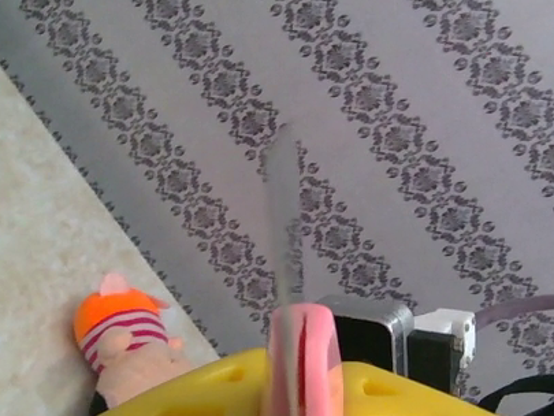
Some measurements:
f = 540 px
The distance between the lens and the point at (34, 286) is 0.532 m.
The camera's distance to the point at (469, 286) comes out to 0.658 m.
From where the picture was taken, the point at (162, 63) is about 0.683 m away.
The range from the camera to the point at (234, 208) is 0.709 m.
